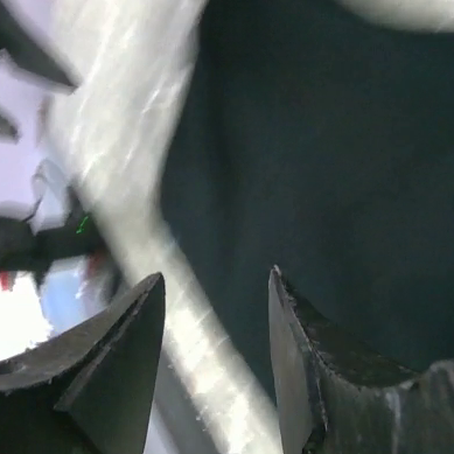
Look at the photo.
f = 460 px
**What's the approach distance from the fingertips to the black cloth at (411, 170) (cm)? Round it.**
7

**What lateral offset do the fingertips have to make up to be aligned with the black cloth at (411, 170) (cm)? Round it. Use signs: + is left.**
-9

